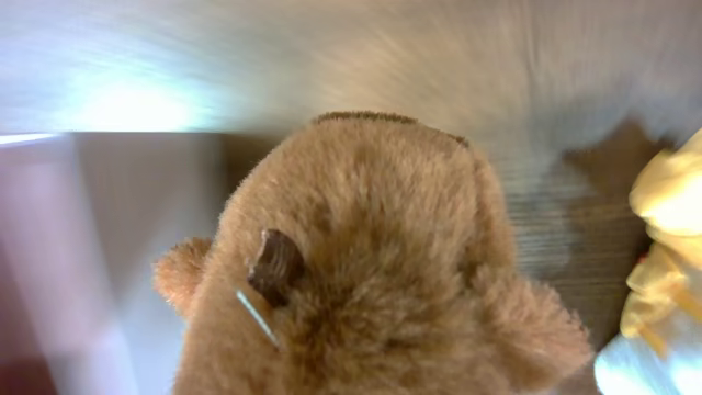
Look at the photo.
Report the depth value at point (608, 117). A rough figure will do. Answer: Around 17 cm.
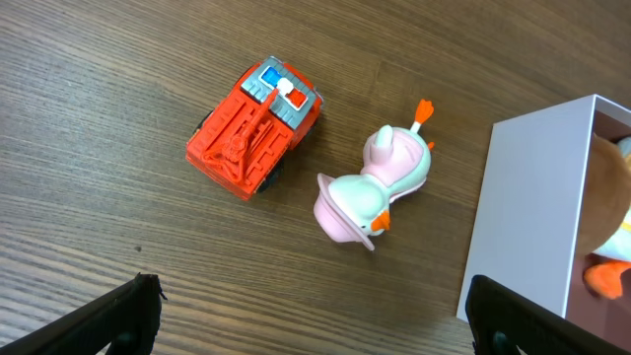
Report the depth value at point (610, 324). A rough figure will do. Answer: Around 34 cm.
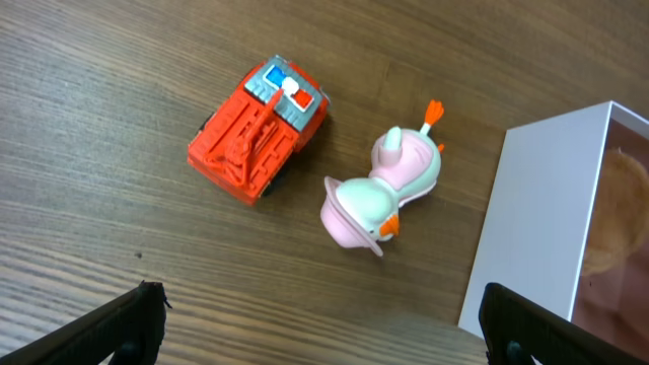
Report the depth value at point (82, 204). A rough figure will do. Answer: Around 21 cm.
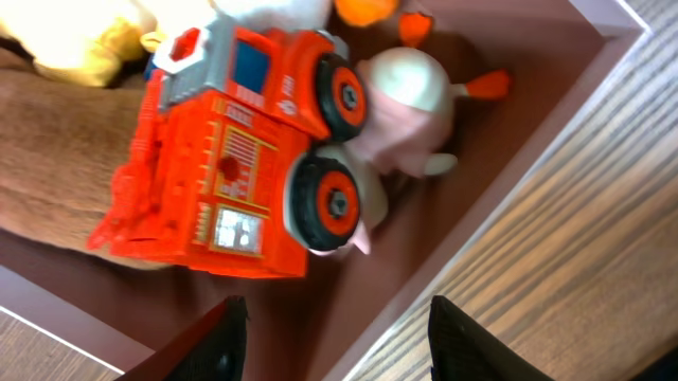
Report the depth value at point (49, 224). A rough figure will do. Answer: Around 12 cm.
